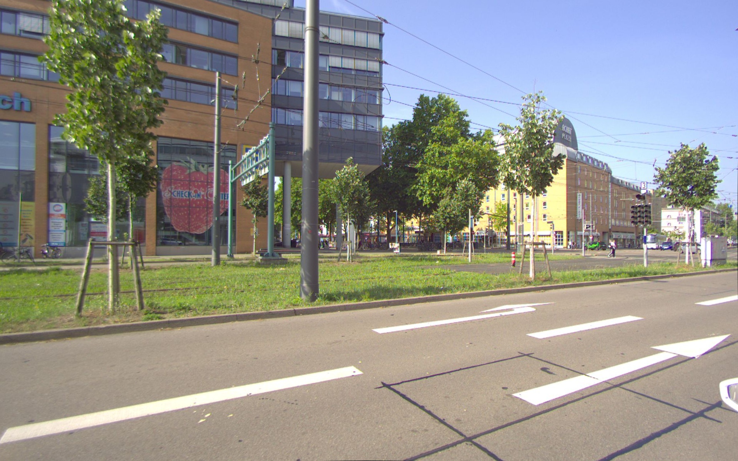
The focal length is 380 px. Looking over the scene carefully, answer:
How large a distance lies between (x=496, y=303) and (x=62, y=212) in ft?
120

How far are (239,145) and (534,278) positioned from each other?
108ft

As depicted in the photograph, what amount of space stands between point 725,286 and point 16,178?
4316 cm

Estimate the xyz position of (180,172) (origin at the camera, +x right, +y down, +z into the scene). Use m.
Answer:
(-17.65, -5.37, 34.94)

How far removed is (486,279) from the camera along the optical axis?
1200 cm

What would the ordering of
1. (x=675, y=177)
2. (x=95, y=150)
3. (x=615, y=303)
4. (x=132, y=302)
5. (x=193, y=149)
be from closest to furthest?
(x=95, y=150)
(x=132, y=302)
(x=615, y=303)
(x=675, y=177)
(x=193, y=149)

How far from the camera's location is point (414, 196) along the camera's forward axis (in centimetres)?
4805

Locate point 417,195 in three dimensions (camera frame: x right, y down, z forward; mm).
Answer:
(5632, -4493, 46920)

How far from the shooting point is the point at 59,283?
11919mm

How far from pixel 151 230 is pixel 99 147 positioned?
30967mm

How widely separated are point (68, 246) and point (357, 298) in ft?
112

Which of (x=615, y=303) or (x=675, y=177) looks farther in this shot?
(x=675, y=177)

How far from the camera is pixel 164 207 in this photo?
34.3m

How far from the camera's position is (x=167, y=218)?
34438mm

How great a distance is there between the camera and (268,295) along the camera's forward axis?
883 centimetres

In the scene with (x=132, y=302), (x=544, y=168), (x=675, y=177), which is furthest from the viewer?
(x=675, y=177)

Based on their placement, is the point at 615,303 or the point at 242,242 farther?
the point at 242,242

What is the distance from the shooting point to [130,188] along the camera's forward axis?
16983mm

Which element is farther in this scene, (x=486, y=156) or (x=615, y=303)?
(x=486, y=156)

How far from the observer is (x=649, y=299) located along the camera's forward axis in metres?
8.68

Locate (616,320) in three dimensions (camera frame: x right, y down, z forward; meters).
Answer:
(4.25, 1.45, 6.57)

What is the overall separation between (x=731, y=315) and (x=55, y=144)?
44.5m

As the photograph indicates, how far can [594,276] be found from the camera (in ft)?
39.6
